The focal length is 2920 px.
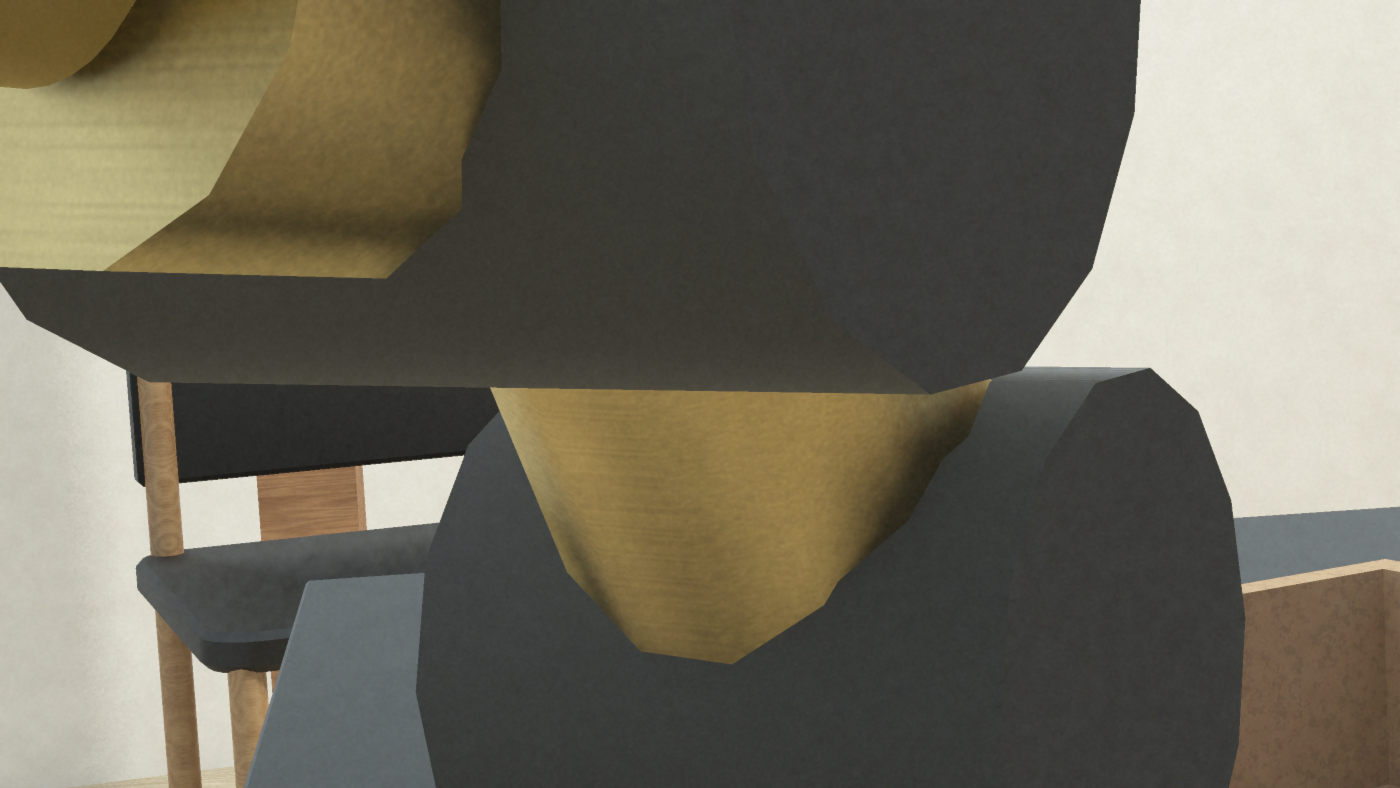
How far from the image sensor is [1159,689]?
50.0cm

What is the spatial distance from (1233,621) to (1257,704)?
413 mm

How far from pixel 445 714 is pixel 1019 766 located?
0.348 feet

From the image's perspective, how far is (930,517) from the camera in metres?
0.463

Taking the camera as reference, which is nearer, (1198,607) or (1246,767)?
(1198,607)

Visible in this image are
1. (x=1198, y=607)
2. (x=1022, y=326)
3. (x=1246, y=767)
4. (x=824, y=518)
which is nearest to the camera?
(x=1022, y=326)

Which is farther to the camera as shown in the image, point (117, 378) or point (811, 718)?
point (117, 378)

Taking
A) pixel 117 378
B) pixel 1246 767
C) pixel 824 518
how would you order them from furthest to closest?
pixel 117 378
pixel 1246 767
pixel 824 518

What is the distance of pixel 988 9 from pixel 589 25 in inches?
2.30

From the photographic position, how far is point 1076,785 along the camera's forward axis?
0.471 m

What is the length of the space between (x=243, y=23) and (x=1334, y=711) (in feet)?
2.390

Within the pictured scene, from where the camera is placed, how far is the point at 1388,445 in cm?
414.7

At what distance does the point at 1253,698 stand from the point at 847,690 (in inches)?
19.49

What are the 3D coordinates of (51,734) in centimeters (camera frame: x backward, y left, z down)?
(-358.5, 79.6, 41.8)

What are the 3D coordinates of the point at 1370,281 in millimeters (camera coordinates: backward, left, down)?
(-4113, -944, -158)

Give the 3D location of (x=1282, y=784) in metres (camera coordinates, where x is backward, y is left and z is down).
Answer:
(-0.938, -0.187, 0.125)

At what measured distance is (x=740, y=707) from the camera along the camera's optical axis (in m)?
0.471

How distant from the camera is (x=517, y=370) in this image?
33.5 centimetres

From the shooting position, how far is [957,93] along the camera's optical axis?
1.046 ft

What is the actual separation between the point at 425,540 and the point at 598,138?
86.20 inches

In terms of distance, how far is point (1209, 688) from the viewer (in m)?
0.520

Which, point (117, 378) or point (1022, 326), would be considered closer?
point (1022, 326)

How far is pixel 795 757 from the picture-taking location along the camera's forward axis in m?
0.468
